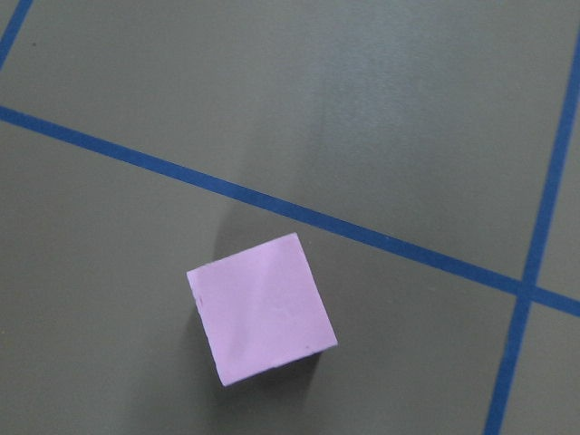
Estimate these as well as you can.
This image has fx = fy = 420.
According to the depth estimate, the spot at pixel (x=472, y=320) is 0.270 m from the camera.
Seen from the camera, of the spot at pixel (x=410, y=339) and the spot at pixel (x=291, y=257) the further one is the spot at pixel (x=410, y=339).
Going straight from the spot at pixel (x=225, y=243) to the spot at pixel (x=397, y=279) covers 0.116 m.
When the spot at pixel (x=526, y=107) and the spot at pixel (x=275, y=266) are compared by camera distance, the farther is the spot at pixel (x=526, y=107).
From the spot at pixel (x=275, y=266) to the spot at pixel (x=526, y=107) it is 0.214 m.
